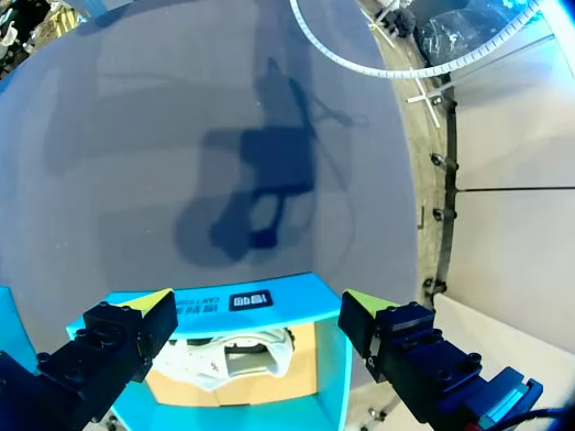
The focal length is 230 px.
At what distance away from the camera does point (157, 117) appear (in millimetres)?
313

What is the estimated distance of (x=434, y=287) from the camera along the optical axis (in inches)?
52.56

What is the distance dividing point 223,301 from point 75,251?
0.30 metres

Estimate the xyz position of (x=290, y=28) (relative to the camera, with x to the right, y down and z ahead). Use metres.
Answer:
(0.019, -0.364, 0.347)

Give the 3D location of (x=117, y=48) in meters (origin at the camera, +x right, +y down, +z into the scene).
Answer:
(-0.330, -0.335, 0.278)

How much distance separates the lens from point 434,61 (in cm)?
121.8

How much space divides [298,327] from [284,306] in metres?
0.14

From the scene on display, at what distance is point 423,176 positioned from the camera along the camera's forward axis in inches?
52.67

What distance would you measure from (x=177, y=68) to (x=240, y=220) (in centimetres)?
29.0

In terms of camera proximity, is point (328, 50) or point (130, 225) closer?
point (130, 225)

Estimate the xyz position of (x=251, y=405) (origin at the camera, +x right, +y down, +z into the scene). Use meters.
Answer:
(-0.062, 0.408, 0.372)

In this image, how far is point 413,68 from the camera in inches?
51.24

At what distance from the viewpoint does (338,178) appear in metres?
0.38

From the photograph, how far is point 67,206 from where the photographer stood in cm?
28.4

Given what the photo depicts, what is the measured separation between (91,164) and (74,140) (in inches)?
2.97

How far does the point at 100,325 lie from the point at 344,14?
0.62m

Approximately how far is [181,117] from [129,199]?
6.34 inches

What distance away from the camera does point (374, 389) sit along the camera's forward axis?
0.44 m

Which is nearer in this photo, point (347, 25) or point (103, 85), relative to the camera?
point (103, 85)

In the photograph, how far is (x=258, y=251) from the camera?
0.36m

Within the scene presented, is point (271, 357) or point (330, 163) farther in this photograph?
point (330, 163)
